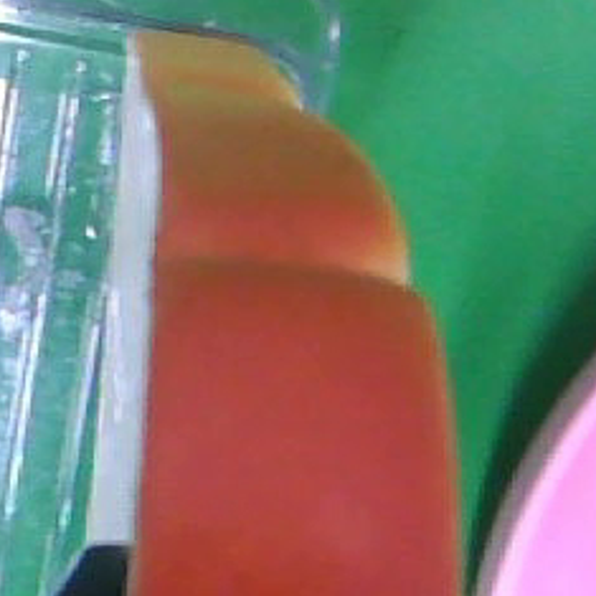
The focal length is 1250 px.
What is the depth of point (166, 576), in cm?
7.0
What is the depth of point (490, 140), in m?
0.247
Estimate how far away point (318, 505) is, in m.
0.072
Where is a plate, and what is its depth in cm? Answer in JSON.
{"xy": [544, 559], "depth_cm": 24.5}
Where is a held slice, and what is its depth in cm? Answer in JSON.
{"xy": [290, 584], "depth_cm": 7.0}
